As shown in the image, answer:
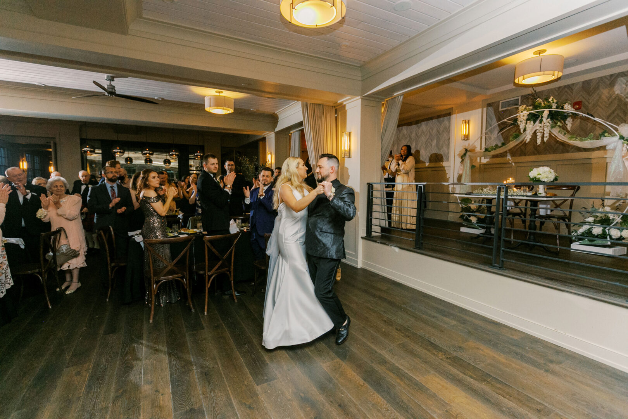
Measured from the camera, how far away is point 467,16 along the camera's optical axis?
334 centimetres

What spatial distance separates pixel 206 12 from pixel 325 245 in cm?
296

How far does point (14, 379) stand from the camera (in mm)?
2148

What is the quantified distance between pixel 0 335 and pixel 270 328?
100 inches

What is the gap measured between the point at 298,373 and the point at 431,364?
3.47ft

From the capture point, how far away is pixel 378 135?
5.21m

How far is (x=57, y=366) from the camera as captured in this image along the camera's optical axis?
90.7 inches

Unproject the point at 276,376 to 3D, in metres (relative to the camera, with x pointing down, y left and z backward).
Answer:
(1.25, 0.28, -2.23)

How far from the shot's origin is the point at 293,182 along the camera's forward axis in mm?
2582

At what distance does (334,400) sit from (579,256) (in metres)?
4.18

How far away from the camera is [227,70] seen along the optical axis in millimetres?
4031

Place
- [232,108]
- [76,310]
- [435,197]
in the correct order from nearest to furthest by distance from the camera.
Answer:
1. [76,310]
2. [232,108]
3. [435,197]

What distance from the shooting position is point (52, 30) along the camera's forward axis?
3203 mm

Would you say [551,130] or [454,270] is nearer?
[454,270]

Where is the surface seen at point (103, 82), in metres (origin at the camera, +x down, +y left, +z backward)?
(-2.41, 4.01, -5.65)

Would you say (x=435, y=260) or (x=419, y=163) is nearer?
(x=435, y=260)

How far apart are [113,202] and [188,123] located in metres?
4.00

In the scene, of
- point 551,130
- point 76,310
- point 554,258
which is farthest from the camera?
point 551,130

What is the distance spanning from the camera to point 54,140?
9180 mm

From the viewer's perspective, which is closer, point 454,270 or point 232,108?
point 454,270

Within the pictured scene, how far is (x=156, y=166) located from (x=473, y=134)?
10686mm

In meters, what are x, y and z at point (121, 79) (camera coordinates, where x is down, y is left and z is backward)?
(-2.40, 3.55, -5.48)

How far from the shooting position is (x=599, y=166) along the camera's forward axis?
519cm
